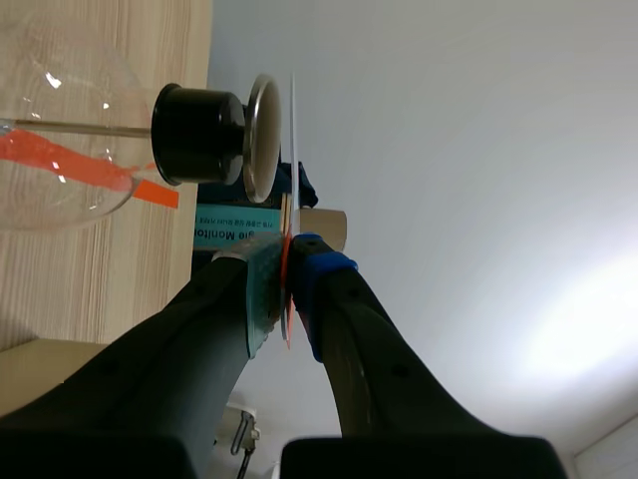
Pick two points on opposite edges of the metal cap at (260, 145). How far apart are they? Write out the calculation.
True size ≈ 4.8 cm
Edges: (258, 202), (264, 75)
Size in pixels = √((264 - 258)² + (202 - 75)²) = 127 px
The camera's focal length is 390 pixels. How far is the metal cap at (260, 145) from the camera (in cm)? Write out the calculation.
Distance = focal length × true size / size in pixels = 390 × 4.8 / 127 = 14.7 cm
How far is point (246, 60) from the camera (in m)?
0.919
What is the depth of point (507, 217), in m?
1.154
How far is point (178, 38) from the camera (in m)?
0.423
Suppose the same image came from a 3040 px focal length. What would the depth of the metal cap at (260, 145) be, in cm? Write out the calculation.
Distance = focal length × true size / size in pixels = 3040 × 4.8 / 127 = 114.9 cm
